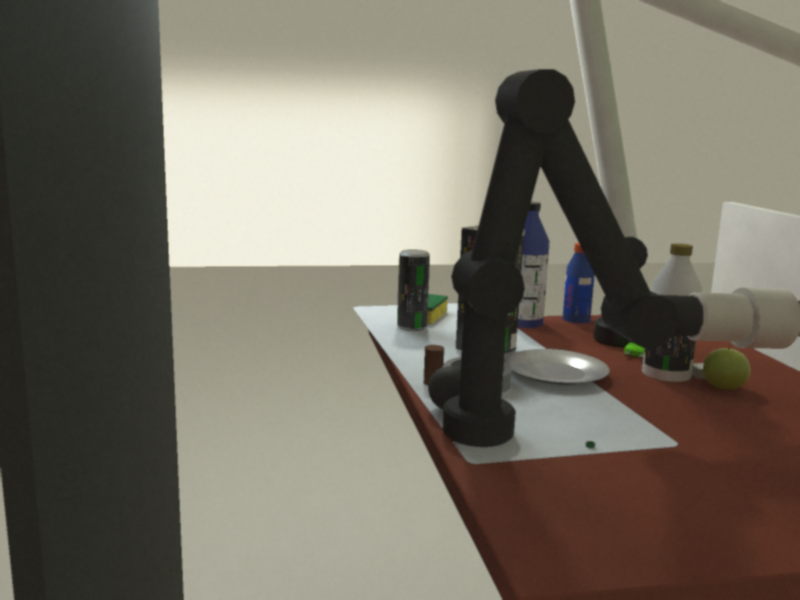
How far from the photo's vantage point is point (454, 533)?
2.137 m

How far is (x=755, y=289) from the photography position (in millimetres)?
936

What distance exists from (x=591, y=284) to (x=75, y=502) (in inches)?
39.47

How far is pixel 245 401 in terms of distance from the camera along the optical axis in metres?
3.035

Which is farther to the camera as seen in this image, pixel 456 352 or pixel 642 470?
pixel 456 352

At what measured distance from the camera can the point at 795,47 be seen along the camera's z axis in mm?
1166

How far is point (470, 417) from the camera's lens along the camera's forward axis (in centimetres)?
86.6

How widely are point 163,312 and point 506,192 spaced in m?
0.636

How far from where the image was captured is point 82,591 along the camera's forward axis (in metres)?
0.629

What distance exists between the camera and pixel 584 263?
54.31 inches

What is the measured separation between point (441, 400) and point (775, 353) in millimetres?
705

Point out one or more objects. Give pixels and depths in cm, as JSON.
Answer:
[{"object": "bottle", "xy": [578, 288], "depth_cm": 138.6}, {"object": "can", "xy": [413, 289], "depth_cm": 129.7}]

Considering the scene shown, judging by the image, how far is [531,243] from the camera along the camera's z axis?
1.323 metres

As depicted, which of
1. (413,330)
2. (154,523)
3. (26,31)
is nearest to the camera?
(26,31)

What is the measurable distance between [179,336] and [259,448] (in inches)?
55.34

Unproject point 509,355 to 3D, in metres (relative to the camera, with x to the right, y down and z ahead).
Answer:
(0.164, 0.083, 1.156)

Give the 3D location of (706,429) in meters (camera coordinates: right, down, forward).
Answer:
(0.375, 0.158, 0.943)

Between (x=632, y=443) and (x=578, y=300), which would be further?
(x=578, y=300)
